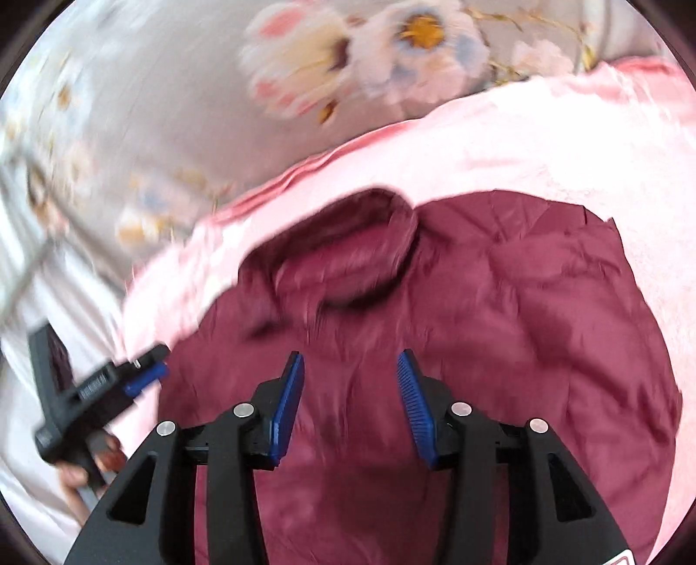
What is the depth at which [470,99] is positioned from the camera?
12.51 inches

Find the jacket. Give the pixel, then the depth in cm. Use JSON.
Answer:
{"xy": [478, 347], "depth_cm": 13.7}

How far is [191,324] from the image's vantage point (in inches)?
17.22

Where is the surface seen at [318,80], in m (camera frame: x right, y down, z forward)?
(-0.044, -0.293, 0.288)

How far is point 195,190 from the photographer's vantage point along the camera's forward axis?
0.461 meters

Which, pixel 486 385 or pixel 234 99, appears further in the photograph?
pixel 234 99

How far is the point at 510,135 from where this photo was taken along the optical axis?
9.75 inches

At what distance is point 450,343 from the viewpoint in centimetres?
15.0

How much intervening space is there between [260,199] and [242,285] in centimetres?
23.6

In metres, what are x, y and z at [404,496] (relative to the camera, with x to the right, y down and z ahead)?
(0.031, 0.117, 0.118)

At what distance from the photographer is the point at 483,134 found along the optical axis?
270 mm

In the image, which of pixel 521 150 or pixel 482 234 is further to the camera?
pixel 521 150

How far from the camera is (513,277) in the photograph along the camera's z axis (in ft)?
0.457

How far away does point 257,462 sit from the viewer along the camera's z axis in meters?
0.064

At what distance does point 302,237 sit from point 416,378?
0.240 metres

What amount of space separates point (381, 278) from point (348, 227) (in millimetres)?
101

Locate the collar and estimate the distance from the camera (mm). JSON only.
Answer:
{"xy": [348, 260], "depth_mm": 278}

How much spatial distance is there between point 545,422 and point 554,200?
0.210m
